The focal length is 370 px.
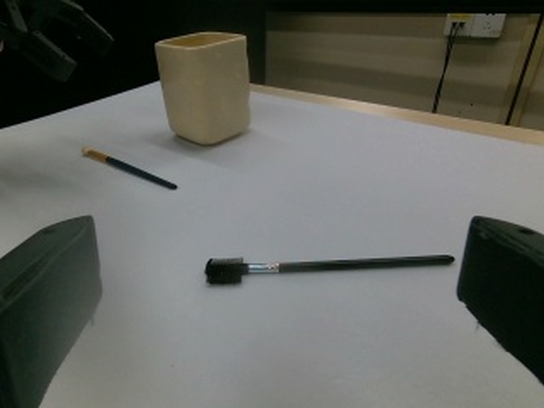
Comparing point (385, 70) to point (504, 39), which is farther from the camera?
point (385, 70)

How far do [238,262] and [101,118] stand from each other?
0.40 meters

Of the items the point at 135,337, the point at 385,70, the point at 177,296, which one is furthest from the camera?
the point at 385,70

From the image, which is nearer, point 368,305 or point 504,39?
point 368,305

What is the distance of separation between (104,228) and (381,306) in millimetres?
219

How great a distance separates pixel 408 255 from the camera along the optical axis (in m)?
0.26

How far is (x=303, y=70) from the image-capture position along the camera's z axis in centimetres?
167.4

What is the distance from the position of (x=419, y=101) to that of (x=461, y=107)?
15.0cm

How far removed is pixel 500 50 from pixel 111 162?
134.9 cm

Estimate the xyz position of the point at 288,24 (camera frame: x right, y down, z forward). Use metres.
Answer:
(0.067, -0.781, 1.612)

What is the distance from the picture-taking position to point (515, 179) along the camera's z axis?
13.20 inches

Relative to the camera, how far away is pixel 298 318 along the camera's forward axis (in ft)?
0.70

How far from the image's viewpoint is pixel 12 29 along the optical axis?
0.28m

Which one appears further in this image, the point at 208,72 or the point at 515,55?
the point at 515,55

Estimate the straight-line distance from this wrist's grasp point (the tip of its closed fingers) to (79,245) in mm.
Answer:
57

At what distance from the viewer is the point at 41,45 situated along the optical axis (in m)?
0.29

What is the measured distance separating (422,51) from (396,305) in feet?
4.58

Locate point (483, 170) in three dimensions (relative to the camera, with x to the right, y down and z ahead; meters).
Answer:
(0.191, -0.030, 0.349)

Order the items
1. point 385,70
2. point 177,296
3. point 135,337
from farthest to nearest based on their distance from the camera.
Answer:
1. point 385,70
2. point 177,296
3. point 135,337

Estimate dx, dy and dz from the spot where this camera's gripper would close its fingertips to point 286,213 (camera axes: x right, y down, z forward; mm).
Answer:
(11, -1, 192)

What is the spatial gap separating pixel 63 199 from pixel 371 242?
27.8 cm

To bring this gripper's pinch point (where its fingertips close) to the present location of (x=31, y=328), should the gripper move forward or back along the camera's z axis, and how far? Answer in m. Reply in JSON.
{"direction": "back", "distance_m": 0.055}

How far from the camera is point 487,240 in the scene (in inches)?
3.49

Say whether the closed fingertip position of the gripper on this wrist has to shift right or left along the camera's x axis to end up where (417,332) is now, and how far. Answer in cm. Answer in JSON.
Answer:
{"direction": "right", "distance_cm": 7.8}

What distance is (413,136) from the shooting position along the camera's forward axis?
42.2 centimetres

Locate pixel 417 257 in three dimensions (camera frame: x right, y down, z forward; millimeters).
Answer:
(94, 35, 248)

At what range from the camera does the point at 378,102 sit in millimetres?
1559
